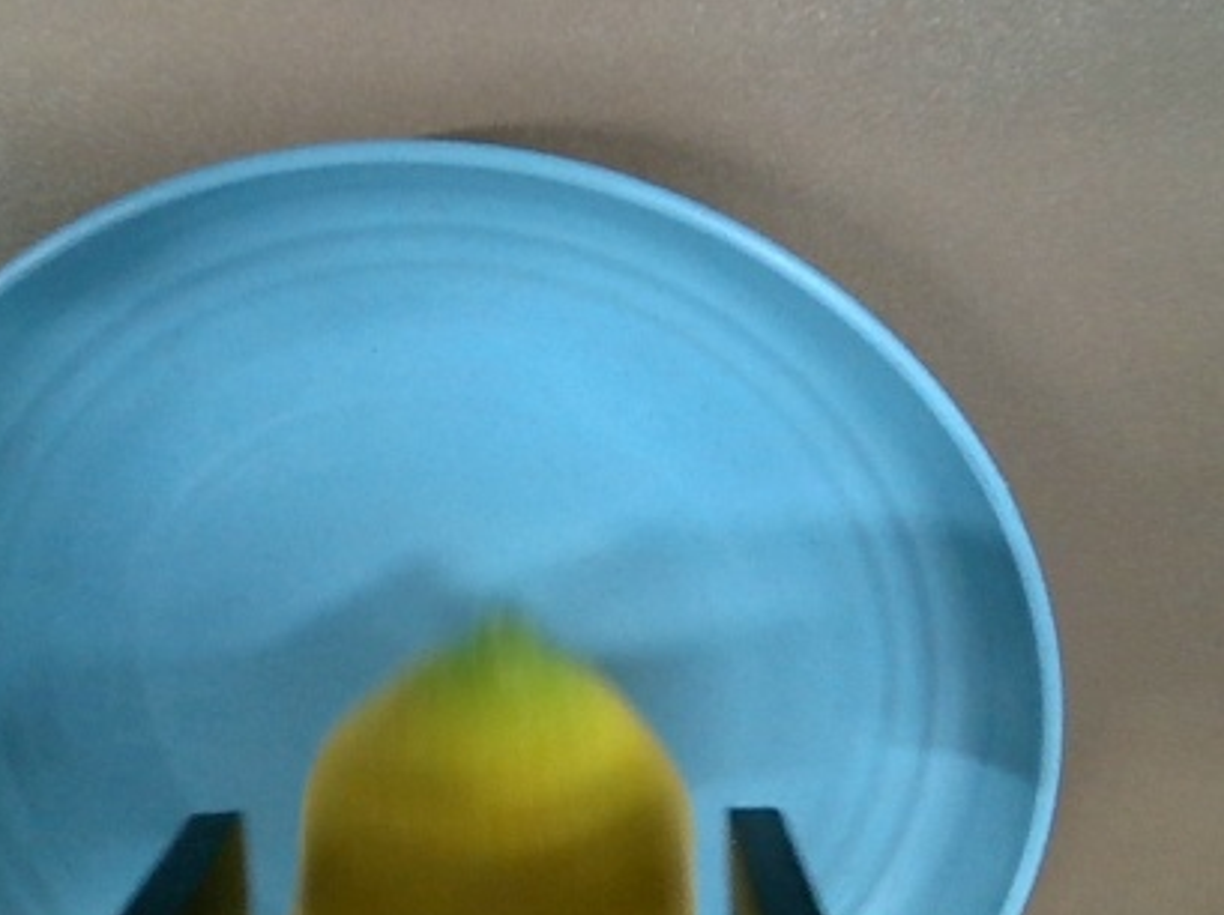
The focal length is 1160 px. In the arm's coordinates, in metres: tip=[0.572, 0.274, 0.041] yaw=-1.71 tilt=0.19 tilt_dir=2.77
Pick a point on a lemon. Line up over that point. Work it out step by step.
Lemon: at (495, 904)
Where the gripper would land: (487, 850)
Gap right in the picture ~ 0.003 m
Gap up in the picture ~ 0.008 m (measured in the arm's xy plane; from this camera angle, the point appears below the landing spot)
Picture right, in the arm's axes = (cos(yaw), sin(yaw)) = (cos(-1.71), sin(-1.71)) = (-0.139, -0.990)
Picture up, in the arm's axes = (-sin(yaw), cos(yaw)) = (0.990, -0.139)
Move = gap right * picture right + gap up * picture up = 0.003 * (-0.139, -0.990) + 0.008 * (0.990, -0.139) = (0.008, -0.004) m
Goal = tip + move = (0.572, 0.274) + (0.008, -0.004) = (0.580, 0.270) m
Length of the move = sqrt(0.008**2 + (-0.004)**2) = 0.009 m
Lined up already (within 0.02 m)? 0.009 < 0.02, so yes
